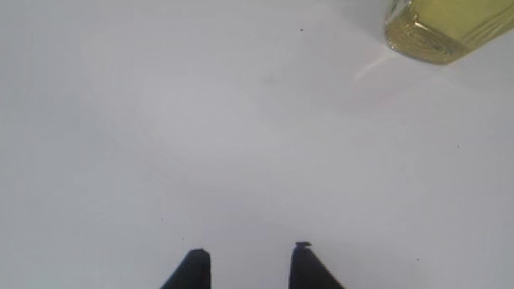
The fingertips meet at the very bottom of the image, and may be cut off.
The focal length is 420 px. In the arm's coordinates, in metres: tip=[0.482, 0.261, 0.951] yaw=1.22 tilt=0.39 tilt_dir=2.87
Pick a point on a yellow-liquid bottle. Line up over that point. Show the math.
Yellow-liquid bottle: pixel (439, 19)
Going straight down, the gripper lands at: (255, 216)
Offset right in the picture ≈ 0.111 m
Offset up in the picture ≈ 0.126 m
Picture right, in the arm's axes = (cos(yaw), sin(yaw)) = (cos(1.22), sin(1.22)) = (0.344, 0.939)
Picture up, in the arm's axes = (-sin(yaw), cos(yaw)) = (-0.939, 0.344)
Move = offset right * picture right + offset up * picture up = 0.111 * (0.344, 0.939) + 0.126 * (-0.939, 0.344) = (-0.080, 0.148) m
New position = tip + move = (0.482, 0.261) + (-0.080, 0.148) = (0.402, 0.409) m
Length of the move = sqrt((-0.080)^2 + 0.148^2) = 0.168 m
Lined up before the move (within 0.02 m)? 0.168 >= 0.02, so no
